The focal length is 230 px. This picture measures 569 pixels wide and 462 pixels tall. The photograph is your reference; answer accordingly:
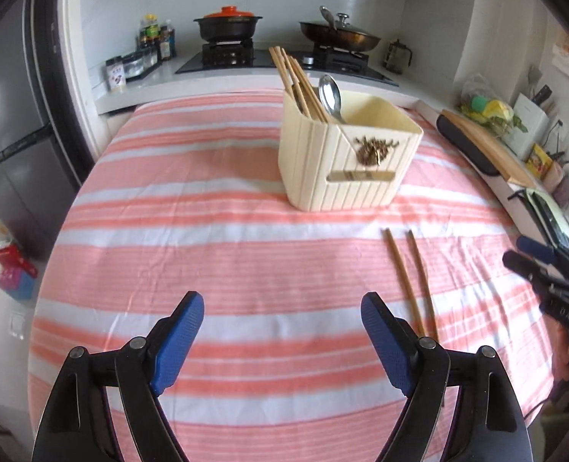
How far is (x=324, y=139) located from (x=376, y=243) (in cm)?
14.3

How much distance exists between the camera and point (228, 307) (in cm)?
21.6

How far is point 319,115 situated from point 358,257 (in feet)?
0.595

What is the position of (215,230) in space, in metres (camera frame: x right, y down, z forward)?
(-0.081, -0.001, 0.270)

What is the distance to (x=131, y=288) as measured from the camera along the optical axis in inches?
8.31

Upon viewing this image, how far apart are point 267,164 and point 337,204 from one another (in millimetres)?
128

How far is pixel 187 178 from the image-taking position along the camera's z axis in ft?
1.050

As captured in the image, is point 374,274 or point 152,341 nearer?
point 152,341

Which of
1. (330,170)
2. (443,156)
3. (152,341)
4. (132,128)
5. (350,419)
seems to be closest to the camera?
(152,341)

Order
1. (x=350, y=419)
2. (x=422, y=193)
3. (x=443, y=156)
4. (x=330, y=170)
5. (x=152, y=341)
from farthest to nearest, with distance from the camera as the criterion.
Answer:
(x=443, y=156), (x=422, y=193), (x=330, y=170), (x=350, y=419), (x=152, y=341)

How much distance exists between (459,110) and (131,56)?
1216 mm

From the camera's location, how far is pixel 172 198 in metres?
0.294

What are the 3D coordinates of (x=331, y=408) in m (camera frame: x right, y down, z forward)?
(0.042, 0.157, 0.162)

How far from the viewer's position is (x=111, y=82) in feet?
1.518

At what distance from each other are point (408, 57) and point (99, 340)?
55.81 inches

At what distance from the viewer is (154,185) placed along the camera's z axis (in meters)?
0.307

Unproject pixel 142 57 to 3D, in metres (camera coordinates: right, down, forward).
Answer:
(-0.485, -0.599, 0.530)

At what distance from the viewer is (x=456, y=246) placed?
291 millimetres

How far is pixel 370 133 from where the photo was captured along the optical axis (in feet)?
0.714

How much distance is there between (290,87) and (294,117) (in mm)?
70

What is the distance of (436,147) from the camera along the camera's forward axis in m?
0.488

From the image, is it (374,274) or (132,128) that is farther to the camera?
(132,128)

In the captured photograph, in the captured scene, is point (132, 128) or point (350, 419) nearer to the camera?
point (350, 419)
